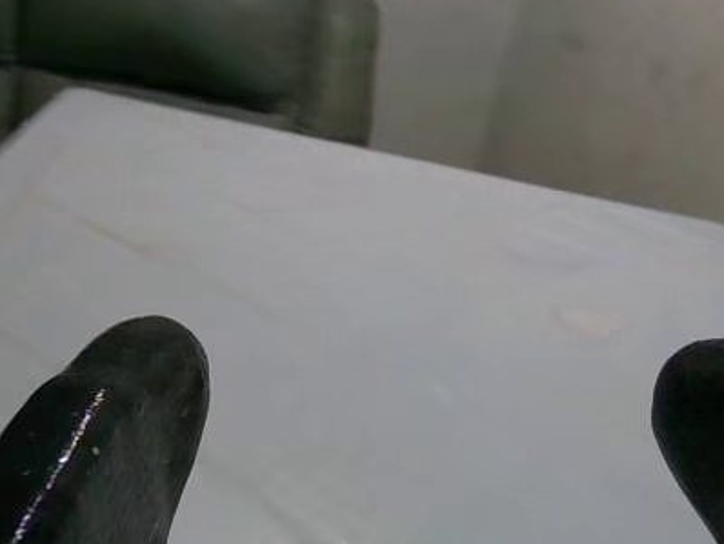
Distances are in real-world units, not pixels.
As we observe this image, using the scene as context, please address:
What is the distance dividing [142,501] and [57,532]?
0.018 metres

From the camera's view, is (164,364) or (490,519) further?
(490,519)

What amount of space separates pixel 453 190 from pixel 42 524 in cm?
70.4

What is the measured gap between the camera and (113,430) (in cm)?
7.1

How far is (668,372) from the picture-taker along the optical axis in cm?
9.7

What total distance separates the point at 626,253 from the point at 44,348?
1.754 ft

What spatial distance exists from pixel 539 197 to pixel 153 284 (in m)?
0.516

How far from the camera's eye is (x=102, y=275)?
1.247ft

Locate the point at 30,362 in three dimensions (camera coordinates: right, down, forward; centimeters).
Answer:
(-13.0, 3.6, 29.2)

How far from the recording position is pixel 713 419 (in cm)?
8.6

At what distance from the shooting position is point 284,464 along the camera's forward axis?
0.268 m

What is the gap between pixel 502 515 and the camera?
0.882 feet

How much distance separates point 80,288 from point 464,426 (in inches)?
7.67

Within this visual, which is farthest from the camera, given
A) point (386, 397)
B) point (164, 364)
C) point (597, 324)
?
point (597, 324)

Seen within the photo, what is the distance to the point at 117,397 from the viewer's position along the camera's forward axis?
7.5 cm

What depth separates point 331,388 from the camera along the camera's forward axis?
1.071 ft

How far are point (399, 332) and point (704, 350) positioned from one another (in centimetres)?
30.7

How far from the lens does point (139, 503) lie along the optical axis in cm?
7.7

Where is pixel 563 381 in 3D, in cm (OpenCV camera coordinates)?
(10.7, 5.8, 38.6)

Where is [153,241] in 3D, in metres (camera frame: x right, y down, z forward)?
(-0.122, -0.018, 0.437)

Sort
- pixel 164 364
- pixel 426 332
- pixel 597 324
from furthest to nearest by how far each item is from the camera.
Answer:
pixel 597 324 > pixel 426 332 > pixel 164 364

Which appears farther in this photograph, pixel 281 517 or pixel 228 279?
pixel 228 279

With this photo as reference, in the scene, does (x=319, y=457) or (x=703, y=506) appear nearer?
(x=703, y=506)
